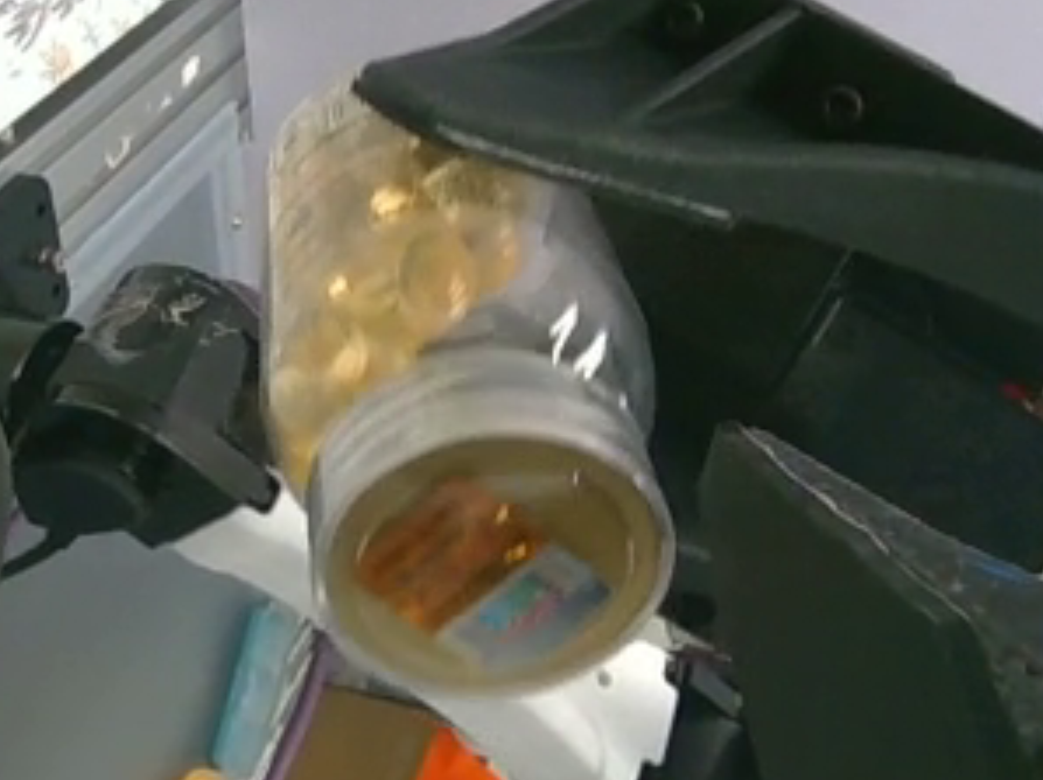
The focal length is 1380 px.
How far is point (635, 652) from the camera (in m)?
0.52
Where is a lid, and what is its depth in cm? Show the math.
Location: (491, 540)
Edge pixels: (313, 521), (666, 521)
Apparent size = 666 − 313 = 353 px
True size ≈ 3.8 cm
Depth = focal length × true size / apparent size = 1380 × 3.8 / 353 = 14.9 cm
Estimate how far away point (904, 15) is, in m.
0.60
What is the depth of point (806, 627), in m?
0.12
